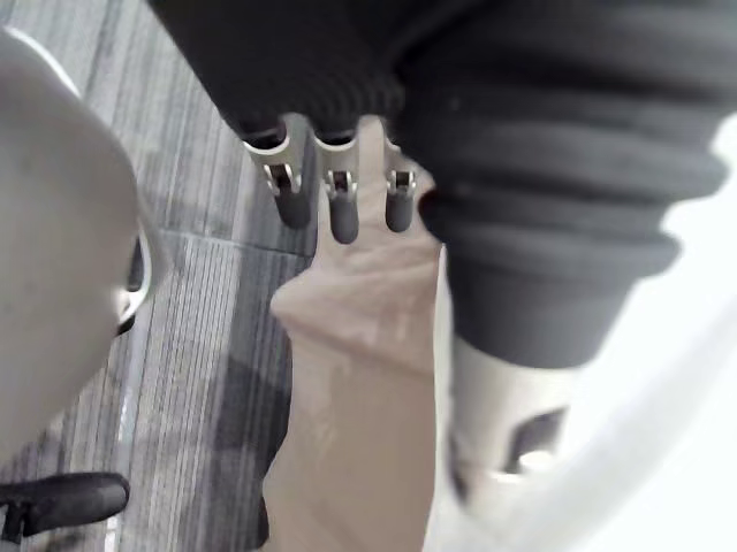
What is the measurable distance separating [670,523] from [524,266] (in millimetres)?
115

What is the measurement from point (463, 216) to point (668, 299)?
10.2 centimetres

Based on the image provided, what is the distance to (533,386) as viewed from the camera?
0.072m

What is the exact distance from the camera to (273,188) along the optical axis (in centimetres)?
14.5

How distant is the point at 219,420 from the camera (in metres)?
0.599

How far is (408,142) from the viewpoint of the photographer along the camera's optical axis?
2.63 inches

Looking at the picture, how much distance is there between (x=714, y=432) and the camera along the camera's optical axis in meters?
0.113

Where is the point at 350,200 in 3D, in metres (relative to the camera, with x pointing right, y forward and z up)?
(-0.013, 0.160, 0.040)

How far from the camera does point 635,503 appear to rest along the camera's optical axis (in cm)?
11.3

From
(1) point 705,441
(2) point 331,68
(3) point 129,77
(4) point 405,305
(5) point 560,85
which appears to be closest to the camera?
(5) point 560,85

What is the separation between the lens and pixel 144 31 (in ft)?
1.800

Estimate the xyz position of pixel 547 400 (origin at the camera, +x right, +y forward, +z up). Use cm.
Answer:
(3.6, 7.4, -2.4)

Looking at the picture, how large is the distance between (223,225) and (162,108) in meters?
0.203

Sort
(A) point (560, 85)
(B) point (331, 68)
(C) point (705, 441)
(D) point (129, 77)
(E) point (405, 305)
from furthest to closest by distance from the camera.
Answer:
(D) point (129, 77), (E) point (405, 305), (C) point (705, 441), (B) point (331, 68), (A) point (560, 85)

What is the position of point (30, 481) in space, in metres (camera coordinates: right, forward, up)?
(-0.482, 0.473, -0.269)

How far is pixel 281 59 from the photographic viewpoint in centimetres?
7.2

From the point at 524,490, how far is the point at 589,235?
0.077 metres

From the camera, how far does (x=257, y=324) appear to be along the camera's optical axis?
0.635 metres

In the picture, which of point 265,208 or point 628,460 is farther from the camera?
point 265,208

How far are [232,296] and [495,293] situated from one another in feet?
2.014

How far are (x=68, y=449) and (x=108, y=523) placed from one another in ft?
0.432

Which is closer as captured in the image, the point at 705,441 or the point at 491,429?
the point at 491,429

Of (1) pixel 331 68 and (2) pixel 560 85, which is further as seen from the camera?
(1) pixel 331 68
